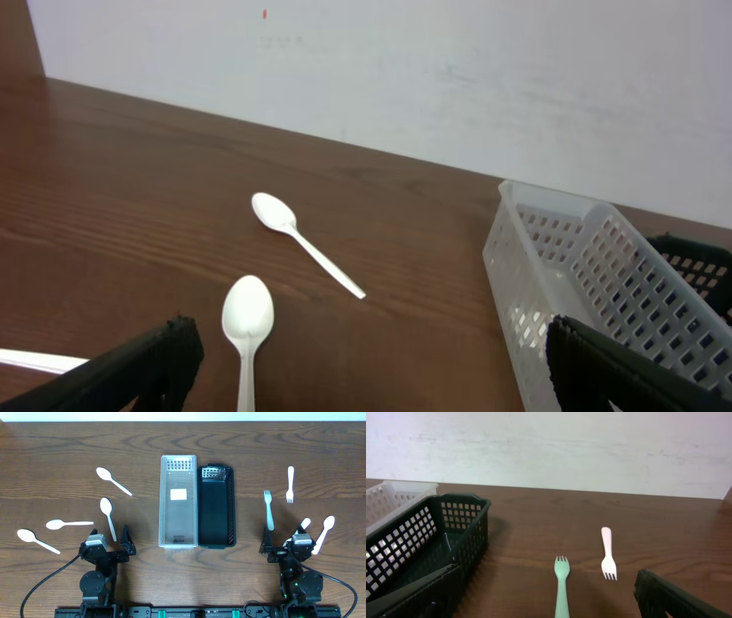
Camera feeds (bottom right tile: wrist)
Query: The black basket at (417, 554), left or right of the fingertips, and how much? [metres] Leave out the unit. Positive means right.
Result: -0.227
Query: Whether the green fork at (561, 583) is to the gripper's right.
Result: yep
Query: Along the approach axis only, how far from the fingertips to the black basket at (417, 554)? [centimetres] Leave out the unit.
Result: 18.9
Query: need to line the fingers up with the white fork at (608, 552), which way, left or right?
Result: right
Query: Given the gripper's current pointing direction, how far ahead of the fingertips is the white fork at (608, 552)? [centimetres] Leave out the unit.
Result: 22.3
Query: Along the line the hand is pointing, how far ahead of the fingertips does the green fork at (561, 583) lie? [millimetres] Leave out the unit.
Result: 150
